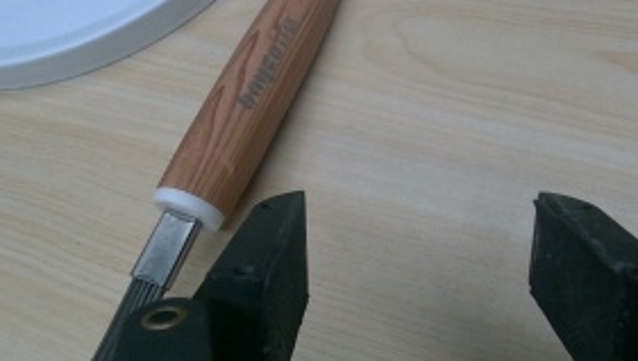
Operator: Quick sanity check: pixel (448, 26) more than 10cm out from the camera? Answer yes or no.
Robot: Yes
Operator: Quick sanity check: pixel (496, 330) more than 30cm out from the camera? Answer yes or no.
Robot: No
Operator: Quick sanity check: pixel (121, 55) more than 10cm out from the camera? Answer yes or no.
Robot: Yes
Operator: Quick sanity check: pixel (455, 350) more than 20cm out from the camera? Answer yes or no.
Robot: No
Operator: Quick sanity check: pixel (146, 141) more than 8cm out from the camera? Answer yes or no.
Robot: Yes
Operator: Quick sanity check: pixel (198, 255) more than 21cm out from the camera? Answer yes or no.
Robot: No
Operator: What's the distance from my viewpoint to pixel (346, 278)? (Unit: cm)
Robot: Approximately 14cm
Operator: Distance from pixel (146, 141) to pixel (455, 350)? (Unit: cm)
Robot: Approximately 13cm
